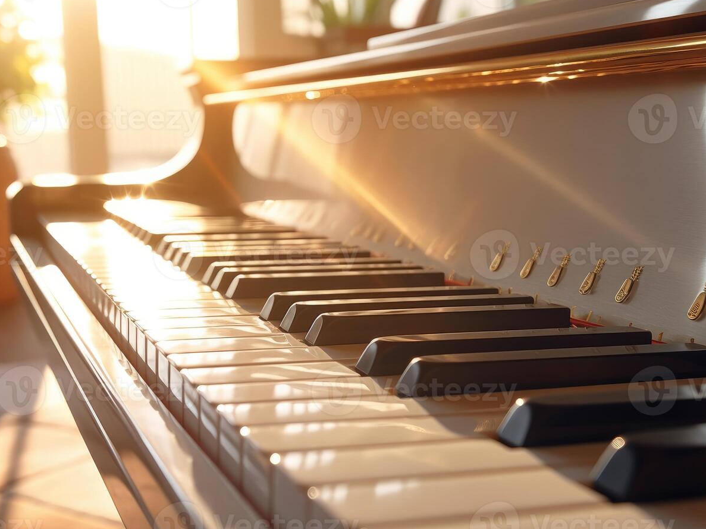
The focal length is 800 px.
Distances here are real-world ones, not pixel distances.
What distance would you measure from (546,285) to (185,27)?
5403mm

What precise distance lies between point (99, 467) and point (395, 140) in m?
0.77

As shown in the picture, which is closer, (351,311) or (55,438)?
(351,311)

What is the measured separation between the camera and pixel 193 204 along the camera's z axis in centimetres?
244

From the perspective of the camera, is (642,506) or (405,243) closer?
(642,506)

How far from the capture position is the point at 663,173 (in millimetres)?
856

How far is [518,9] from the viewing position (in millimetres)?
1050

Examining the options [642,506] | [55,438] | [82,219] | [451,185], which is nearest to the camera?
[642,506]

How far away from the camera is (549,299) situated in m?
0.99

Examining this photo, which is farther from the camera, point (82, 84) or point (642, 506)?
point (82, 84)

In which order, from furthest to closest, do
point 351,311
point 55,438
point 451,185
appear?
1. point 55,438
2. point 451,185
3. point 351,311

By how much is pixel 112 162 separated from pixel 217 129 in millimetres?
3619

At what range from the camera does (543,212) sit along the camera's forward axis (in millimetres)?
1053

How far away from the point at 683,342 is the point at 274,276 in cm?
62

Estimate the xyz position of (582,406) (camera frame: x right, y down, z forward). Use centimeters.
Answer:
(16, 10, 54)

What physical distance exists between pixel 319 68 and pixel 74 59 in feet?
14.6

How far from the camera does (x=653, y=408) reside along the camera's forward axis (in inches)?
21.7

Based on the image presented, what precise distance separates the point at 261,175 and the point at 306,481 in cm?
178

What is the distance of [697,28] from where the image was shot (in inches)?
30.0

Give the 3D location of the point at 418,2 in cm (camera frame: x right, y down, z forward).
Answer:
(42, -167, 512)

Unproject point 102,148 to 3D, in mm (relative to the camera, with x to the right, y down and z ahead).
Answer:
(-1781, -821, 5774)

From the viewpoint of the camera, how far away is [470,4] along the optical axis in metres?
4.78

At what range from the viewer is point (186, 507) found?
1.97ft
